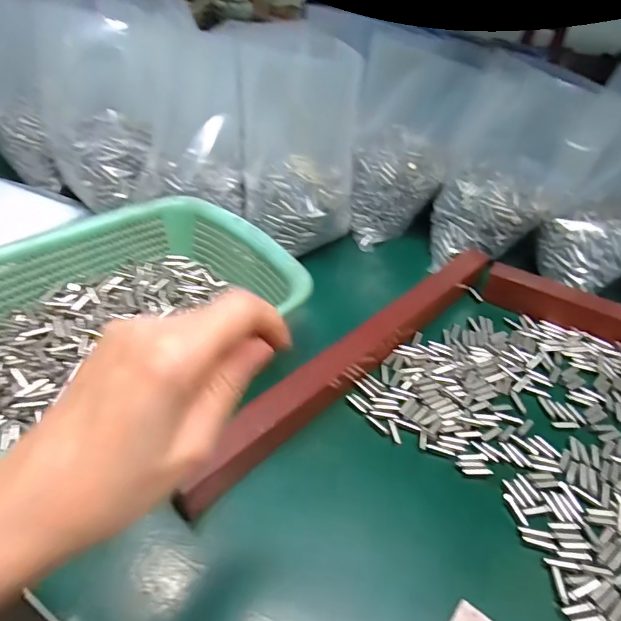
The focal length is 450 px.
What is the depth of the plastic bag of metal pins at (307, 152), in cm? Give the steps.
Edge pixels: (296, 21), (305, 254)
Actual size ≈ 26.0 cm
Size in pixels = √((305 - 296)² + (254 - 21)²) = 233 px
Depth = focal length · actual size / size in pixels = 450 · 26.0 / 233 = 50.2 cm
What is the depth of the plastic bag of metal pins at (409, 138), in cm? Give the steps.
Edge pixels: (419, 32), (369, 251)
Actual size ≈ 26.6 cm
Size in pixels = √((419 - 369)² + (251 - 32)²) = 225 px
Depth = focal length · actual size / size in pixels = 450 · 26.6 / 225 = 53.2 cm
